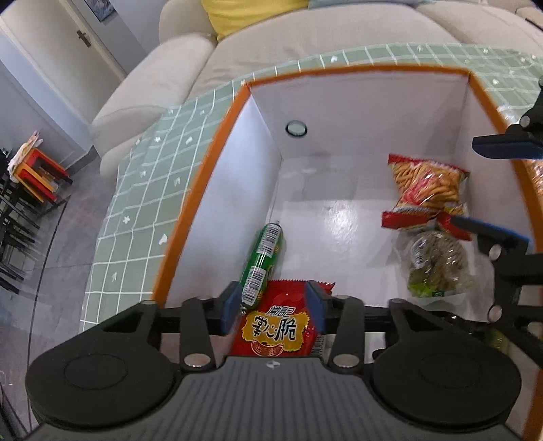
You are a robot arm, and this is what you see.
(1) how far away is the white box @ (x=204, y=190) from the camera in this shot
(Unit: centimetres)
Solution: 17.0
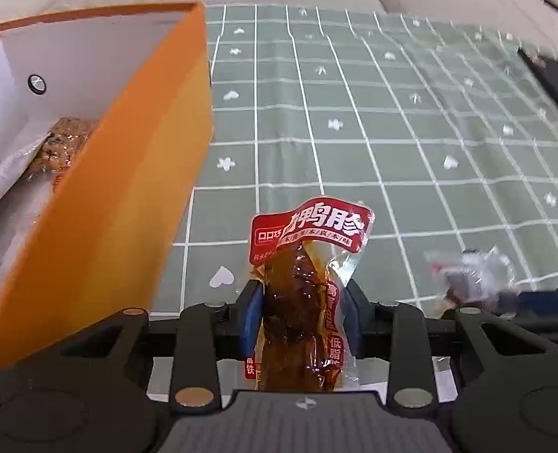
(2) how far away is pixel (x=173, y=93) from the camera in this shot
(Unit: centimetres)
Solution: 18.6
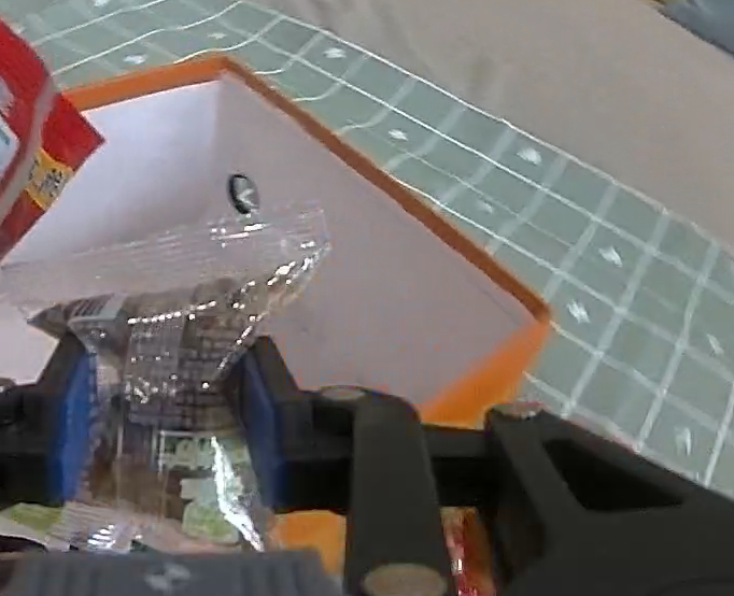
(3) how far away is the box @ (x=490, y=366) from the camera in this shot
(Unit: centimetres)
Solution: 28.5
